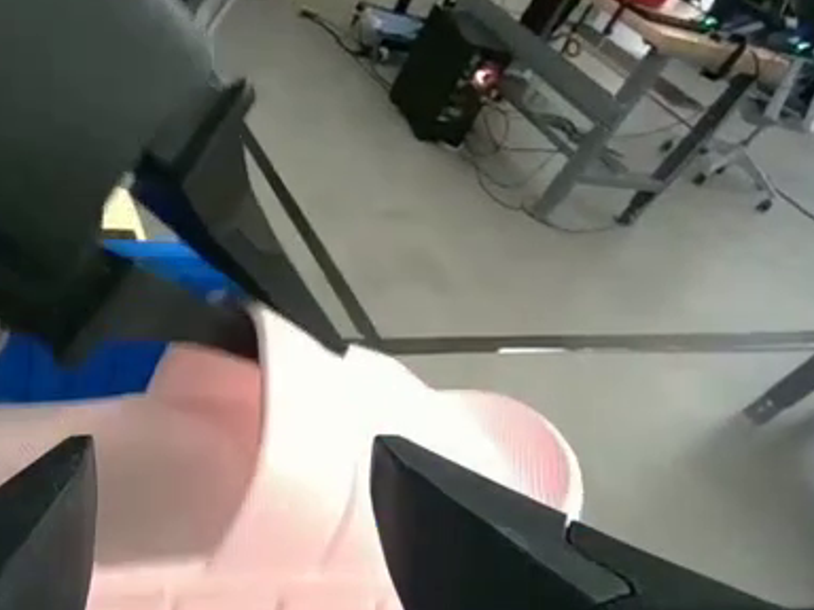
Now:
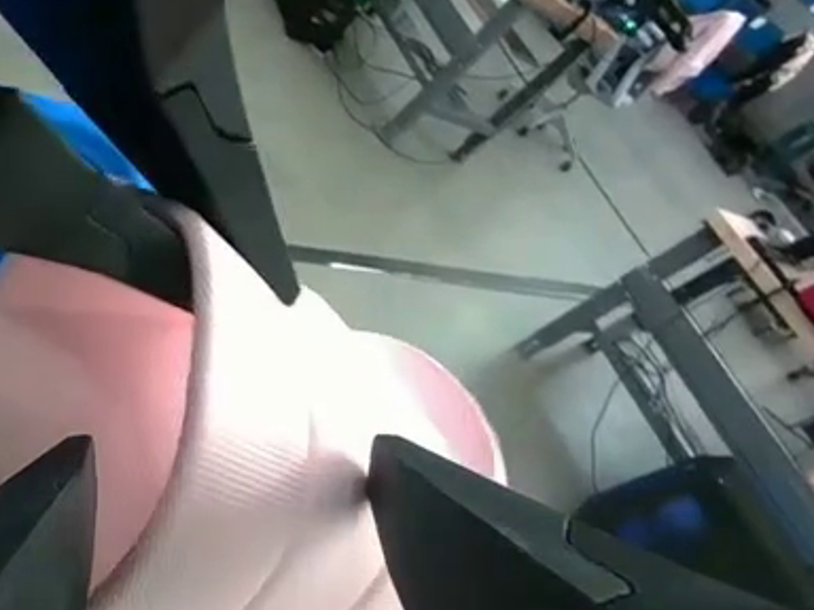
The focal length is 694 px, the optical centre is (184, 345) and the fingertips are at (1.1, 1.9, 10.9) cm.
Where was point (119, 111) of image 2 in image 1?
[205, 248]
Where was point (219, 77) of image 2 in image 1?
[254, 221]
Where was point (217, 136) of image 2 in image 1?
[259, 255]
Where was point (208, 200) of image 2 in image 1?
[265, 292]
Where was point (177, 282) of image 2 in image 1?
[250, 348]
